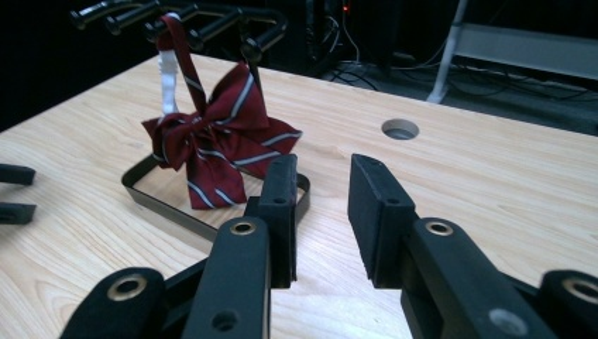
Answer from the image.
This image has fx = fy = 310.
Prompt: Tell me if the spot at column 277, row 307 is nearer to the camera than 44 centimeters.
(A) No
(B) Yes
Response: B

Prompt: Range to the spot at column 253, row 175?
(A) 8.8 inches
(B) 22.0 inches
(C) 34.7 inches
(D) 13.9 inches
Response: D

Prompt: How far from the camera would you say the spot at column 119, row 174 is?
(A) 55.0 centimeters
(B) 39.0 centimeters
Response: B

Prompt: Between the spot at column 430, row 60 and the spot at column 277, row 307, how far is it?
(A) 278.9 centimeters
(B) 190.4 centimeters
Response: B

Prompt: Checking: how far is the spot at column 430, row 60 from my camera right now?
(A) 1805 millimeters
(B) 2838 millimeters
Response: A

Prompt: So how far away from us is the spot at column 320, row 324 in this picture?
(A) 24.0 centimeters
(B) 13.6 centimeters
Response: A

